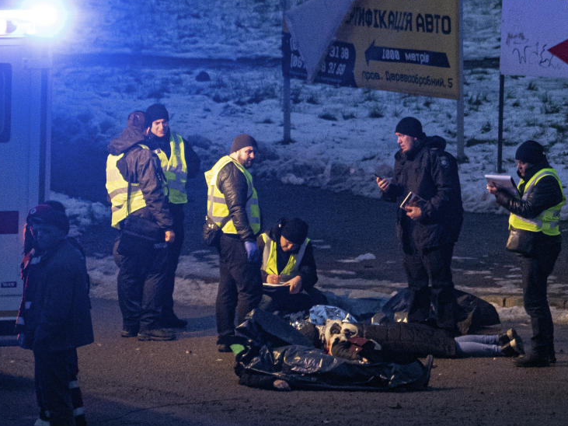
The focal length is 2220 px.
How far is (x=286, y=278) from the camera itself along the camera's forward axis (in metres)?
19.8

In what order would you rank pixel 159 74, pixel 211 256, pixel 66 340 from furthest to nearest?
pixel 159 74, pixel 211 256, pixel 66 340

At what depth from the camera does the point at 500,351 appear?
60.1 feet

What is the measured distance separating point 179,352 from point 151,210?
1888mm

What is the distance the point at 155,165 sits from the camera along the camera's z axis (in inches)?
812

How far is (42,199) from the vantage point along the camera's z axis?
16.7 meters

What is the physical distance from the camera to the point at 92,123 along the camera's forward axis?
51332 millimetres

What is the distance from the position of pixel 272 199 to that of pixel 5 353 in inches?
698

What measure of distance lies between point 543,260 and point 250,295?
9.08 feet

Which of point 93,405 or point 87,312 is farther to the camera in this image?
point 93,405

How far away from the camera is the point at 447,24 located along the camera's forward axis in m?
35.3

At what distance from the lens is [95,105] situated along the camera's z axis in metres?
56.5

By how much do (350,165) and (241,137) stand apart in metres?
20.8

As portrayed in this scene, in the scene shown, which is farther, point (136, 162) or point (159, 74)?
point (159, 74)

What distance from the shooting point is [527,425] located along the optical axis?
44.4 feet

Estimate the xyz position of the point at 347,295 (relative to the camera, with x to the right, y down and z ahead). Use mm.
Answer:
(680, 875, 23663)

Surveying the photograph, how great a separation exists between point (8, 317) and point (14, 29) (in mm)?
2145

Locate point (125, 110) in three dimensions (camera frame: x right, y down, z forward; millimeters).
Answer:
(-3980, -2565, 55737)

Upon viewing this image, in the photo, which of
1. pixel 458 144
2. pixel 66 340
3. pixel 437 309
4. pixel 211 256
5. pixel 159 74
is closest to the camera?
pixel 66 340

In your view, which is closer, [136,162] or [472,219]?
[136,162]

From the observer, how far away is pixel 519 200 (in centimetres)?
1755

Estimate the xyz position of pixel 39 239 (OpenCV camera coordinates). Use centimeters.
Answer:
(-134, 15, 1217)

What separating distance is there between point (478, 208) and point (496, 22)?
3858 cm
